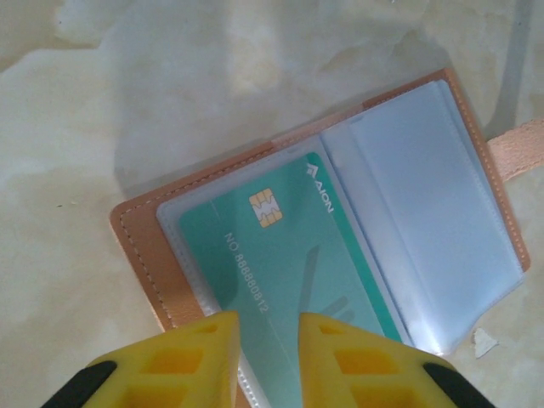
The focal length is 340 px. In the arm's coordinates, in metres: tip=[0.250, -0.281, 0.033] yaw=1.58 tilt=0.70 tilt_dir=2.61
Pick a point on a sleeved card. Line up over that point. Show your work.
Sleeved card: at (280, 246)
Where the gripper would land: (255, 321)
Offset right in the image: about 0.009 m
Offset up in the image: about 0.023 m
Image right, in the arm's axes = (cos(yaw), sin(yaw)) = (cos(1.58), sin(1.58)) = (-0.009, 1.000)
Image up, in the arm's axes = (-sin(yaw), cos(yaw)) = (-1.000, -0.009)
Move = offset right * image right + offset up * image up = 0.009 * (-0.009, 1.000) + 0.023 * (-1.000, -0.009) = (-0.023, 0.009) m
New position = tip + move = (0.250, -0.281) + (-0.023, 0.009) = (0.227, -0.272) m
Distance to move = sqrt((-0.023)^2 + 0.009^2) = 0.025 m
Lined up to begin with (within 0.02 m)? 0.025 >= 0.02, so no
